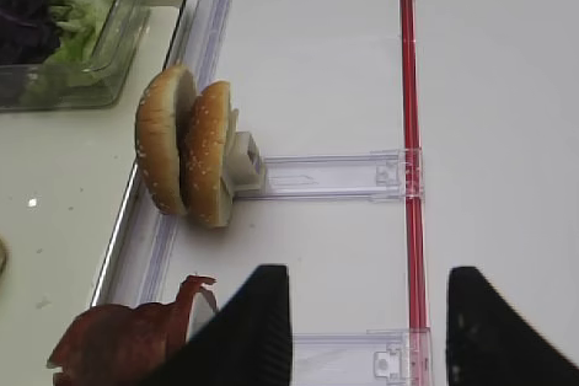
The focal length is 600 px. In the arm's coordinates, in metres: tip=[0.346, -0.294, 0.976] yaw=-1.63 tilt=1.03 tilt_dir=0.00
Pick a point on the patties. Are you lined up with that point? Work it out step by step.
Patties: at (113, 348)
Spot straight below the gripper: below the image
Gap right in the image: about -0.139 m
Gap up in the image: about 0.045 m
Image right, in the arm's axes = (cos(yaw), sin(yaw)) = (cos(-1.63), sin(-1.63)) = (-0.059, -0.998)
Image up, in the arm's axes = (-sin(yaw), cos(yaw)) = (0.998, -0.059)
Move = gap right * image right + gap up * image up = -0.139 * (-0.059, -0.998) + 0.045 * (0.998, -0.059) = (0.053, 0.136) m
Target = tip + move = (0.346, -0.294) + (0.053, 0.136) = (0.399, -0.158) m
Length of the move = sqrt(0.053^2 + 0.136^2) = 0.146 m
Lined up (within 0.02 m)? 0.146 >= 0.02, so no
